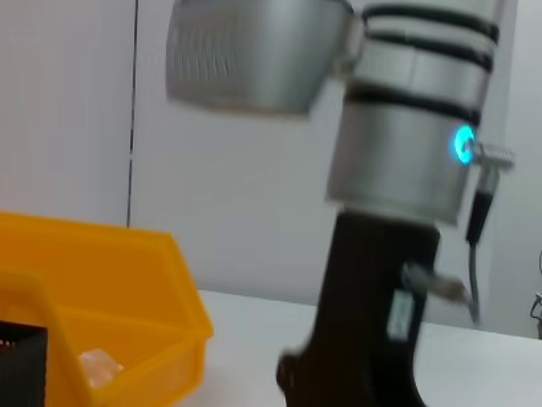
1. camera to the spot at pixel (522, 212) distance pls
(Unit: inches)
95.7 in
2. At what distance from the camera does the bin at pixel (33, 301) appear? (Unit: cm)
41.5 cm
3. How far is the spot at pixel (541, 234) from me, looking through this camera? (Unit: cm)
242.6 cm
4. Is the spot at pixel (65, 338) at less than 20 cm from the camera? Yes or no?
no
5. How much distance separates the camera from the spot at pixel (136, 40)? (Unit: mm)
886 mm
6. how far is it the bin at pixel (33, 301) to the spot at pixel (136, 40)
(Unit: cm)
52.4 cm
